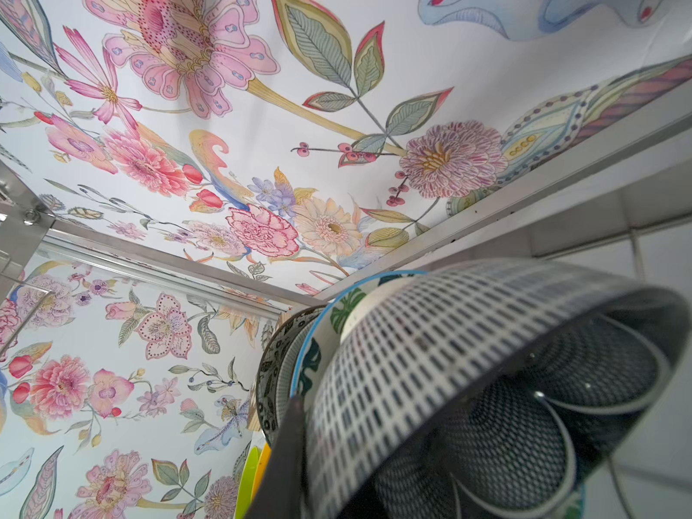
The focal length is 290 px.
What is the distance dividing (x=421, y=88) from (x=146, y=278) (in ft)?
2.746

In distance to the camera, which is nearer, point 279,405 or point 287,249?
point 279,405

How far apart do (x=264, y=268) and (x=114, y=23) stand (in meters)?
0.457

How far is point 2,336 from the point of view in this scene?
23.66 inches

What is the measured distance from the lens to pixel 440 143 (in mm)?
266

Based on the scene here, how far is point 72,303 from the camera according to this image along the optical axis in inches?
26.67

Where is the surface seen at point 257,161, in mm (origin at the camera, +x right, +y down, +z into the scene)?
(-105, -108, 325)

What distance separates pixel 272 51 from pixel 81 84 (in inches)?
8.60

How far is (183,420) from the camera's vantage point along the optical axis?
0.733m

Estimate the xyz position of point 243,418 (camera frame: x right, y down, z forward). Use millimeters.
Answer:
(-292, 414, 800)

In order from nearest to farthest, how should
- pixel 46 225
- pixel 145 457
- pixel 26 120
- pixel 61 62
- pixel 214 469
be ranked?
pixel 46 225, pixel 61 62, pixel 26 120, pixel 145 457, pixel 214 469

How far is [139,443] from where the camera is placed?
679 mm

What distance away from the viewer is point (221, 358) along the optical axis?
0.810 meters

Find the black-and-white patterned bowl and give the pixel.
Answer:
(446,350)

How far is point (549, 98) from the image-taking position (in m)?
0.218

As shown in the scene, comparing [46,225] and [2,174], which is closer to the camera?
[2,174]

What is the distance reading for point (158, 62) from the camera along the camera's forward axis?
9.04 inches

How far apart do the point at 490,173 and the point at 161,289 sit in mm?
845
